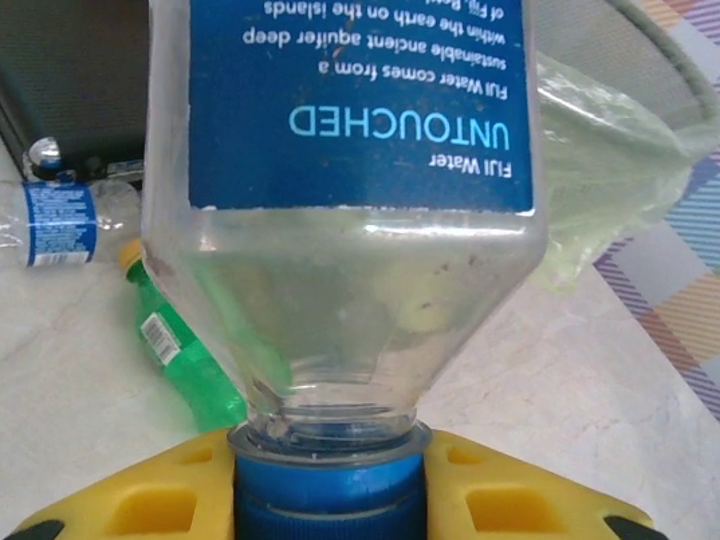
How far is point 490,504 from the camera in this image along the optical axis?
72mm

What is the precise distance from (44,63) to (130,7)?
13.0 cm

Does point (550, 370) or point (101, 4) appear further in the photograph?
point (550, 370)

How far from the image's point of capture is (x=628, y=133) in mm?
204

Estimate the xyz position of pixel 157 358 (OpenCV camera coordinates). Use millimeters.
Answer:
(-129, 56, 327)

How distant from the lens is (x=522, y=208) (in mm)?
62

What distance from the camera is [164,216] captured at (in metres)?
0.060

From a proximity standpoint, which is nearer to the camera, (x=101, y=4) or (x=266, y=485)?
(x=266, y=485)

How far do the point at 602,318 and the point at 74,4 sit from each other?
647mm

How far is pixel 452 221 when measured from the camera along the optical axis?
58 millimetres

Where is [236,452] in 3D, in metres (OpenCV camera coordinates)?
(-0.017, 0.025, 0.071)

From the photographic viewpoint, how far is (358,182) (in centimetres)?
5.6

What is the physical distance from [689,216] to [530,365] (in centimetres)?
33.8

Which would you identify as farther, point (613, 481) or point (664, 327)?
point (664, 327)

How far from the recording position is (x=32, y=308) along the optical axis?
0.340 meters

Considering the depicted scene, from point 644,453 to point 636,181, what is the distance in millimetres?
402

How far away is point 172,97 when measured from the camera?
0.060 metres
